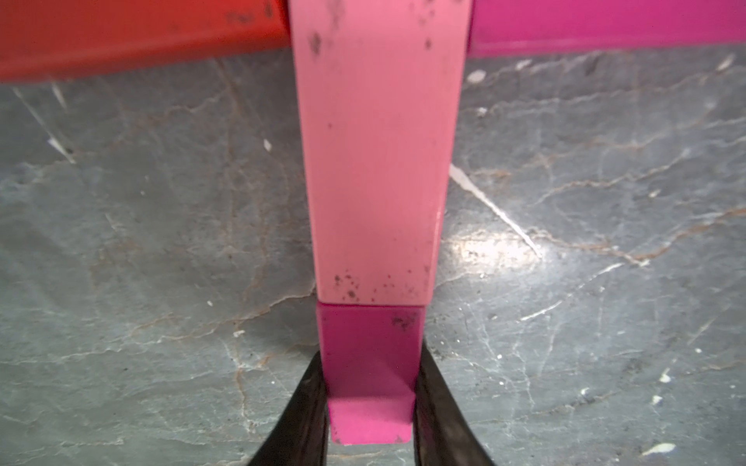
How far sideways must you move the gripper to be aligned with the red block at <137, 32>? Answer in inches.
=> 1.5 left
